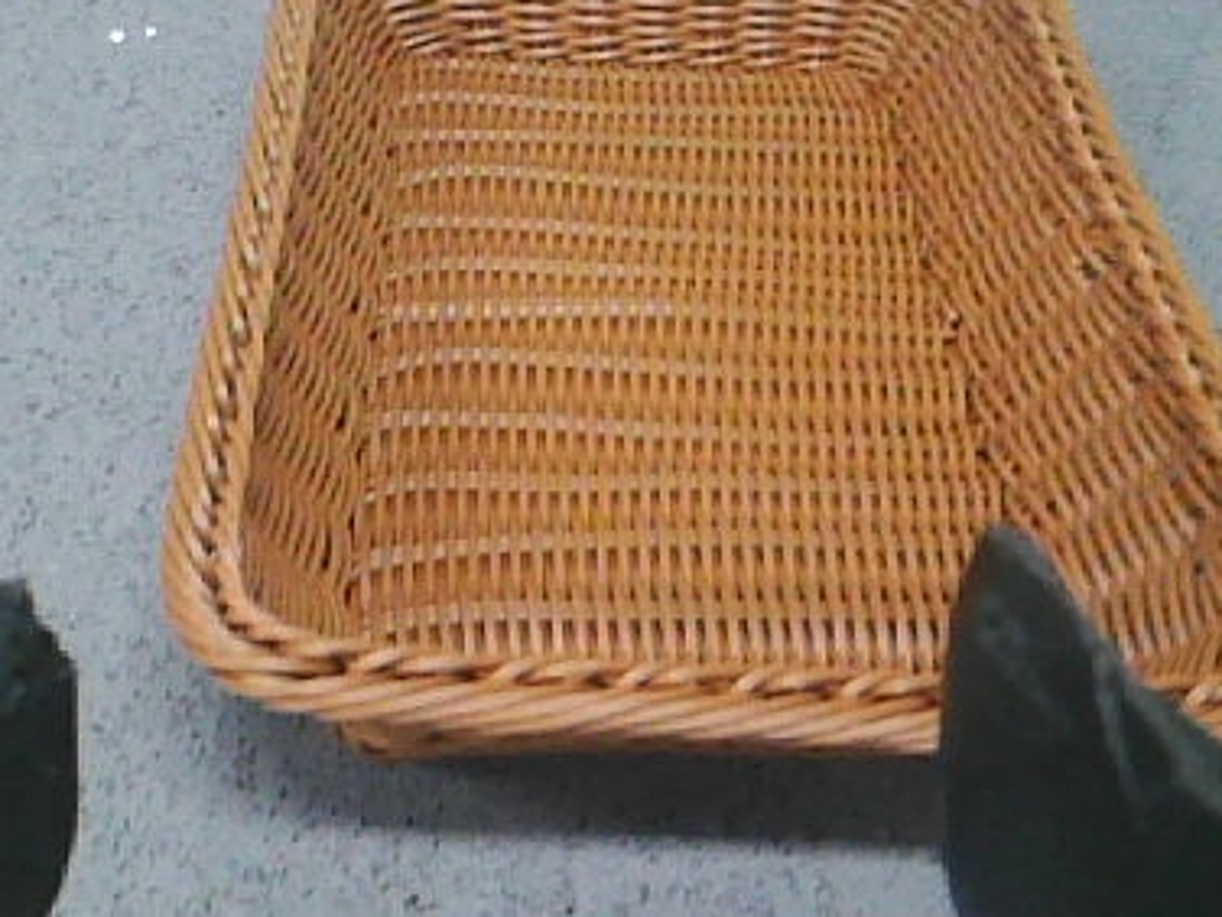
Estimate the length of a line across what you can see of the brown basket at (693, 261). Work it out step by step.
Physical size ≈ 24.0 cm
Edges: (216, 307), (1197, 307)
Size in the image = 1197 − 216 = 981 px
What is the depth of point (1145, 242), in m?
0.416
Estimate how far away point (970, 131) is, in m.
0.500
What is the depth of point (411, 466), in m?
0.406
